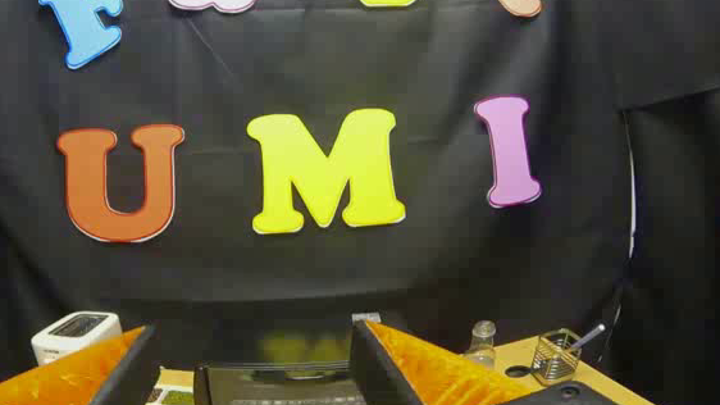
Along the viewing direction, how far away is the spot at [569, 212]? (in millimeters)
About 923 mm.
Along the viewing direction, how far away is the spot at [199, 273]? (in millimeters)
About 798 mm.
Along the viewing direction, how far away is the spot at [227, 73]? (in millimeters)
About 806 mm.
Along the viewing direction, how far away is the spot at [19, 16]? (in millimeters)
About 650 mm.
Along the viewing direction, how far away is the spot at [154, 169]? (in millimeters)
About 778 mm.
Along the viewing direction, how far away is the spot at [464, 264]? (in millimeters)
About 896 mm.
